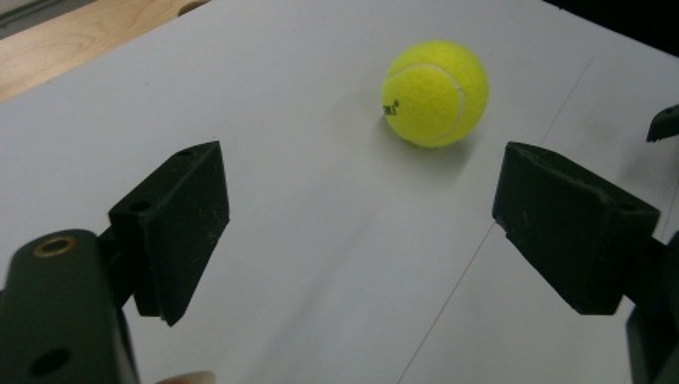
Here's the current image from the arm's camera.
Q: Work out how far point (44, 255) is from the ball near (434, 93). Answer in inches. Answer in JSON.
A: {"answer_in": 7.3}
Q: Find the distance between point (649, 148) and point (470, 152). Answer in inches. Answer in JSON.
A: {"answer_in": 5.9}
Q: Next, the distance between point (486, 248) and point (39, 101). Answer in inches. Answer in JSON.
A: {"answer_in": 12.2}
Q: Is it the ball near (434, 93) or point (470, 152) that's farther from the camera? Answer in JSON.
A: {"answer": "point (470, 152)"}
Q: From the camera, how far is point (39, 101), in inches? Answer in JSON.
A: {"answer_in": 9.3}
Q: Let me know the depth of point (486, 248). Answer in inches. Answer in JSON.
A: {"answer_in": 8.2}
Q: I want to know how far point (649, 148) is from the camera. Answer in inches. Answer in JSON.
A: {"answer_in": 10.6}
